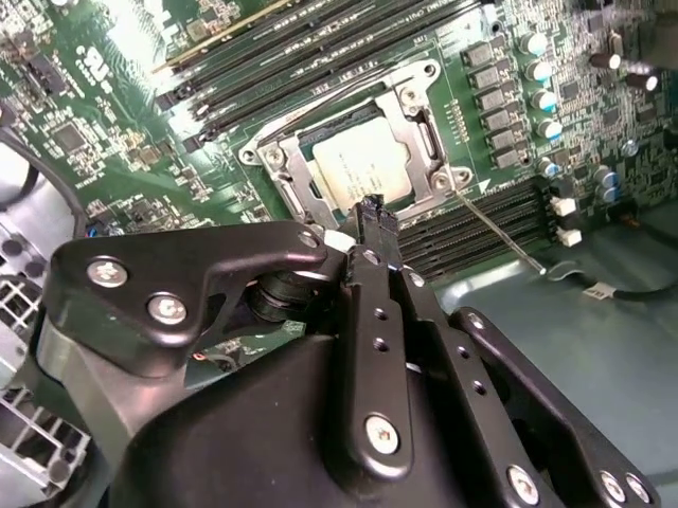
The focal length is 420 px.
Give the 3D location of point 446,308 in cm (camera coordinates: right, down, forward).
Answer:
(6.3, 3.3, 24.1)

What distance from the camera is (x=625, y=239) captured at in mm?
221

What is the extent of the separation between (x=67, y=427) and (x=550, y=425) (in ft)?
0.831

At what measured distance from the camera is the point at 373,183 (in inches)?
8.21

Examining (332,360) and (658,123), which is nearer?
(332,360)

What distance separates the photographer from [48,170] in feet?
0.659

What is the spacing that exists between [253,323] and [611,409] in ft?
0.483

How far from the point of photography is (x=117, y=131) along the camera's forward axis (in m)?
0.200

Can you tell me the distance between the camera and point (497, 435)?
0.240 ft

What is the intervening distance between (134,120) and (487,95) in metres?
0.165

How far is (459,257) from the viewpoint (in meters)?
0.240

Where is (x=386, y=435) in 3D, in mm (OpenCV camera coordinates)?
(7, 28, 63)

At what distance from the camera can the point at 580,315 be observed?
0.202 m

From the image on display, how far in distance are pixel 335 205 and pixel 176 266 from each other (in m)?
0.141

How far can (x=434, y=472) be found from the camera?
6.9 centimetres

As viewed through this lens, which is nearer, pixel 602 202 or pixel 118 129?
pixel 118 129

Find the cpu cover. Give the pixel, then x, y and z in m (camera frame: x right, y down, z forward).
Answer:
[418,129], at (0.038, -0.057, 0.196)

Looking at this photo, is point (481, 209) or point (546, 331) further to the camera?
point (481, 209)
